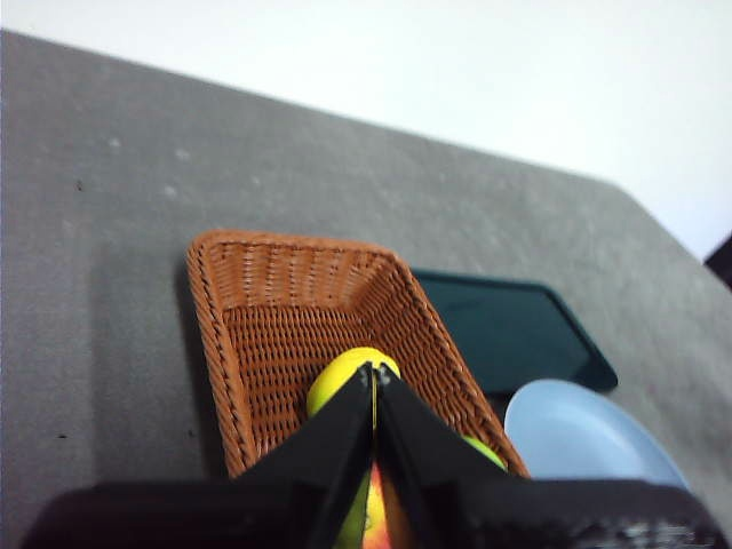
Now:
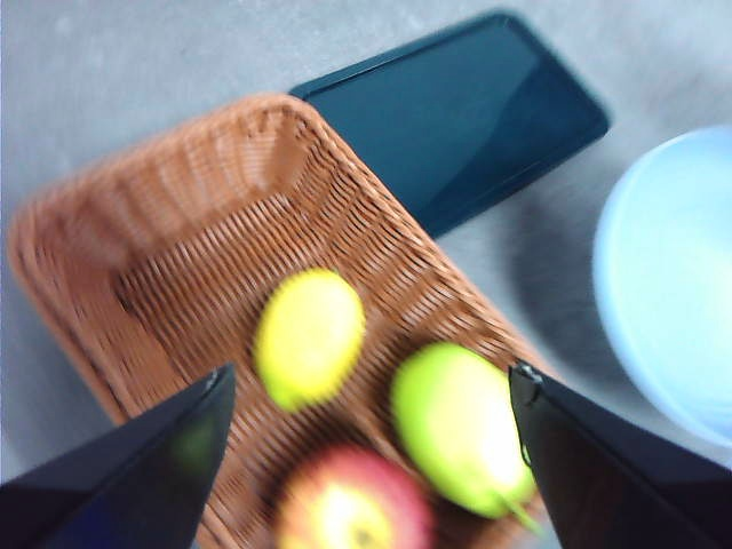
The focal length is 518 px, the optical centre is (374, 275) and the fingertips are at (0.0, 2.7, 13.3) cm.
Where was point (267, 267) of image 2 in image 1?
[332, 351]
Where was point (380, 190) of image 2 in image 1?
[439, 325]
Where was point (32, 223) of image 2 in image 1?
[209, 238]
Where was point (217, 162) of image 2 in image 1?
[329, 273]
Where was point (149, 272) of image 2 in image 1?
[250, 313]
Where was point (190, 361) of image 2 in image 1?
[253, 380]
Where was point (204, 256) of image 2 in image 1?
[290, 322]
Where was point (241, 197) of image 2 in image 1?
[330, 306]
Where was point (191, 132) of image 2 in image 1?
[324, 242]
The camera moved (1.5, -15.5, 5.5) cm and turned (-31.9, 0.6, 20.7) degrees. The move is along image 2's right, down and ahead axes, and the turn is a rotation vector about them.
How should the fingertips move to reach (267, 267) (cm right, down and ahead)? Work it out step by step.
In image 1: (332, 351)
Lens distortion: small
Without the rotation = (332, 351) rotated by (31.9, -0.6, -20.7) degrees = (300, 69)
Disparity in y = 69 − 267 = -198 px
Pixels from centre = 69 − 275 = -206 px
Depth = (focal length × move down − pixels from centre × move ahead) ÷ disparity = (518 × (-15.5) − (-206) × 5.5) ÷ (-198) = (-8029 − (-1133)) ÷ (-198) = -6896 ÷ (-198) = 34.8 cm
Right of the camera = (x − centre x) × depth ÷ focal length = (267 − 374) × 34.8 ÷ 518 = -7.2 cm
Down from the camera = (y − centre y) × depth ÷ focal length = (267 − 275) × 34.8 ÷ 518 = -0.5 cm
Offset = (right, down, depth) − fingertips = (-7.2, -0.5, 34.8) − (0.0, 2.7, 13.3) = (-7.2, -3.2, 21.5) cm
Between the fingers? no
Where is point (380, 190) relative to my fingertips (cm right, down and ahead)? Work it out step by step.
In image 1: (439, 325)
Lens distortion: small
Without the rotation = (439, 325) rotated by (31.9, -0.6, -20.7) degrees = (399, -5)
Disparity in y = -5 − 190 = -195 px
Pixels from centre = -5 − 275 = -280 px
Depth = (focal length × move down − pixels from centre × move ahead) ÷ disparity = (518 × (-15.5) − (-280) × 5.5) ÷ (-195) = (-8029 − (-1540)) ÷ (-195) = -6489 ÷ (-195) = 33.3 cm
Right of the camera = (x − centre x) × depth ÷ focal length = (380 − 374) × 33.3 ÷ 518 = 0.4 cm
Down from the camera = (y − centre y) × depth ÷ focal length = (190 − 275) × 33.3 ÷ 518 = -5.5 cm
Offset = (right, down, depth) − fingertips = (0.4, -5.5, 33.3) − (0.0, 2.7, 13.3) = (0.4, -8.2, 20.0) cm
Between the fingers? no
